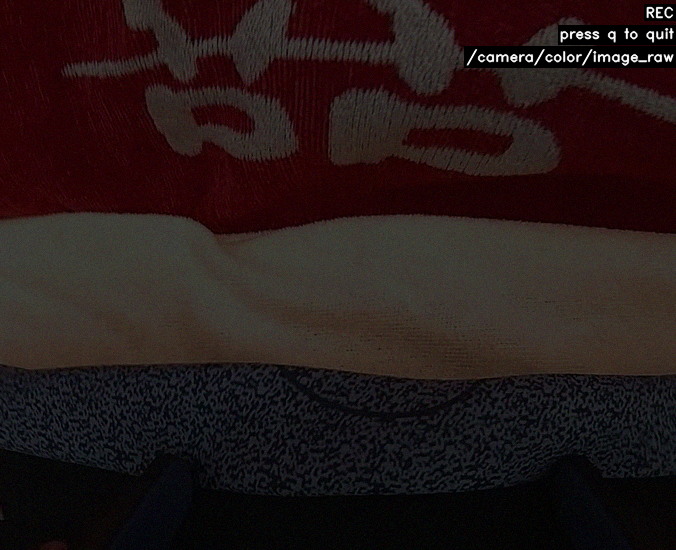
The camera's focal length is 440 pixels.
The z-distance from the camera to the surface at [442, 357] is 140 mm.
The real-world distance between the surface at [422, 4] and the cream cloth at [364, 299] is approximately 96 mm.
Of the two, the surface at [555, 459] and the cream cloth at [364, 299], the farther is the cream cloth at [364, 299].
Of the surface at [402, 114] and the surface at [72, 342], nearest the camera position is the surface at [402, 114].
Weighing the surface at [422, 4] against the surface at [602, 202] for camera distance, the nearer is the surface at [422, 4].
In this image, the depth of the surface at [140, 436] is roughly 125 mm.
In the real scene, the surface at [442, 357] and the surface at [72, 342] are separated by 146 mm, point to point.
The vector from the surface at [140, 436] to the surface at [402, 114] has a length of 128 mm.
